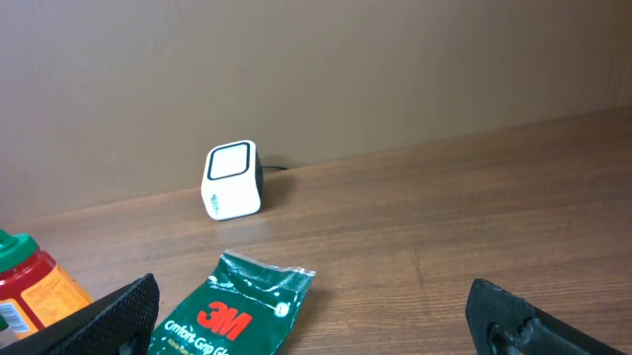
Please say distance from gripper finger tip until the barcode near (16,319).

around 27.1 cm

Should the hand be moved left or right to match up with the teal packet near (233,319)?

left

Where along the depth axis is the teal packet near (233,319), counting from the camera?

around 30.8 cm

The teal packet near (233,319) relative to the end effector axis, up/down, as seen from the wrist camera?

down 18.3 cm

